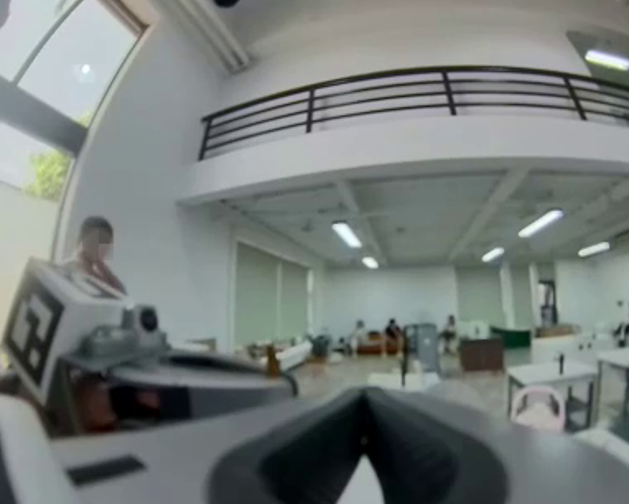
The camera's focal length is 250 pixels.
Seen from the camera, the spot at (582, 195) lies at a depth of 2.29 metres.
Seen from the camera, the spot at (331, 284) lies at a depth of 7.15 metres.
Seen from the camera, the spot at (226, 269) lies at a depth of 3.80 metres.
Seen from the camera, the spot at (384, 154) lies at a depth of 2.08 metres.
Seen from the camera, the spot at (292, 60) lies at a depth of 3.19 metres.
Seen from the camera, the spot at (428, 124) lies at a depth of 1.97 metres.
